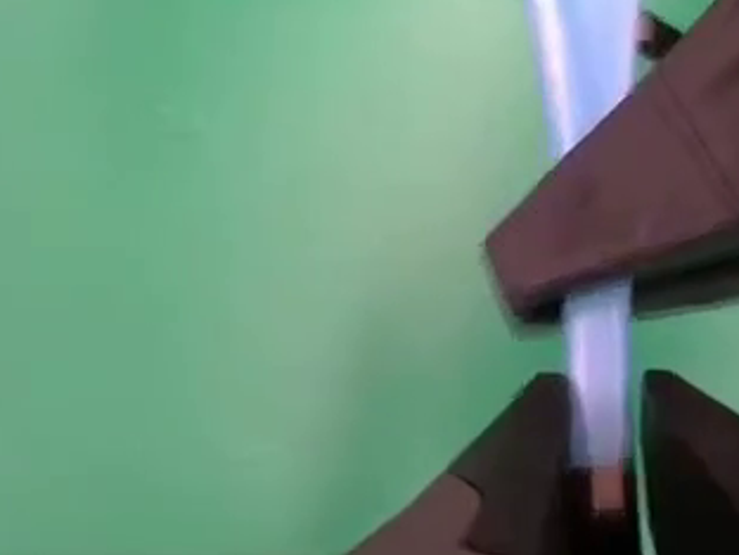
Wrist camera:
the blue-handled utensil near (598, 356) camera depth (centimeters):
10
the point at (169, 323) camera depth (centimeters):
21
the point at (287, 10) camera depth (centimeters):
25
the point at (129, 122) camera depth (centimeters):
23
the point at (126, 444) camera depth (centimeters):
20
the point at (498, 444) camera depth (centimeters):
8
